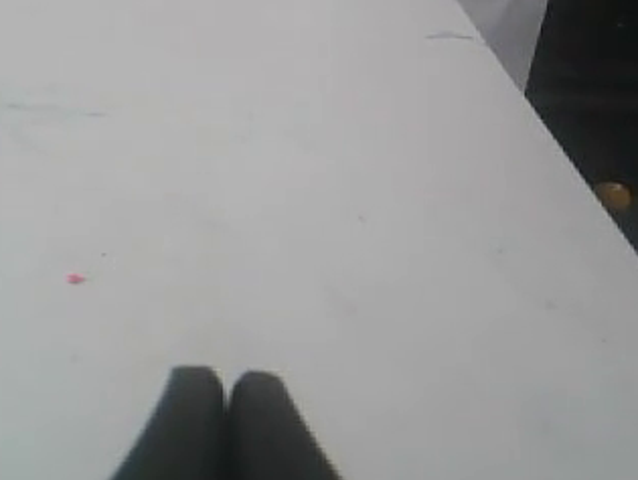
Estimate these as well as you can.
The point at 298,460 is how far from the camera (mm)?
Around 95 mm
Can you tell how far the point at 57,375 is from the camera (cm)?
Around 34.4 cm
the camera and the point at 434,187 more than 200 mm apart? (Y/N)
Y
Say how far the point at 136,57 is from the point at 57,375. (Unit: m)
Around 0.243 m
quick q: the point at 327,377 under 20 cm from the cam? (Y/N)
N
